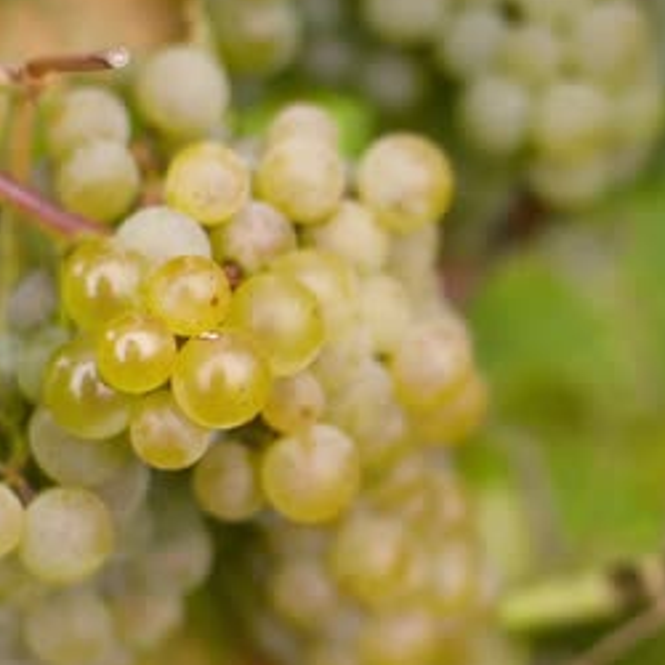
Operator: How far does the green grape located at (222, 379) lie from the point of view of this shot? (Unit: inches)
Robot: 14.2 inches.
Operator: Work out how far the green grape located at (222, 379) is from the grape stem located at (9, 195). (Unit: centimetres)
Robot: 4.7 centimetres.
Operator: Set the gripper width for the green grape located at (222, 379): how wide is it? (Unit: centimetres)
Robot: 1.3 centimetres.
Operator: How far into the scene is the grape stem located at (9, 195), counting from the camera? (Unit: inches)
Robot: 15.1 inches.
